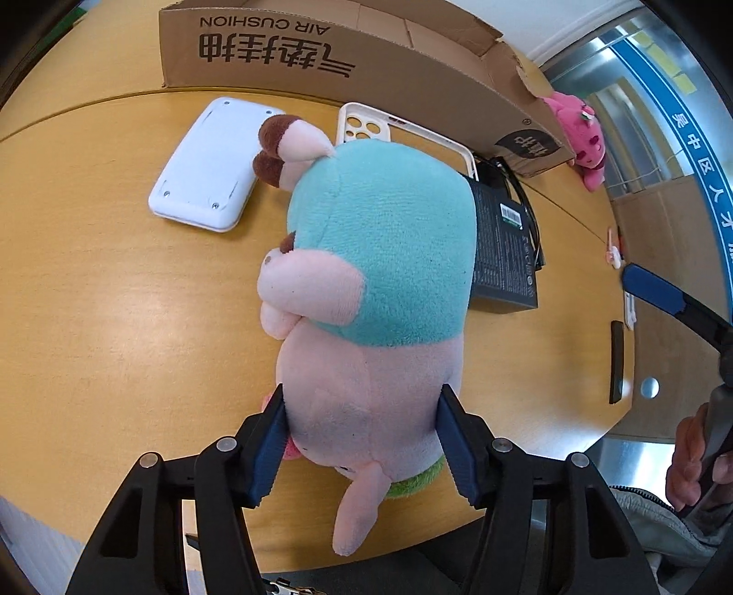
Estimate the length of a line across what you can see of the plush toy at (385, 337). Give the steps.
Real size: about 8.3 cm
Edge pixels: (268, 334), (463, 339)
Size in pixels = sqrt((463 - 268)^2 + (339 - 334)^2) = 195 px
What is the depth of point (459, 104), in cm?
19.7
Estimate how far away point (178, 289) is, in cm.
14.9
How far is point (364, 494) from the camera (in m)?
0.094
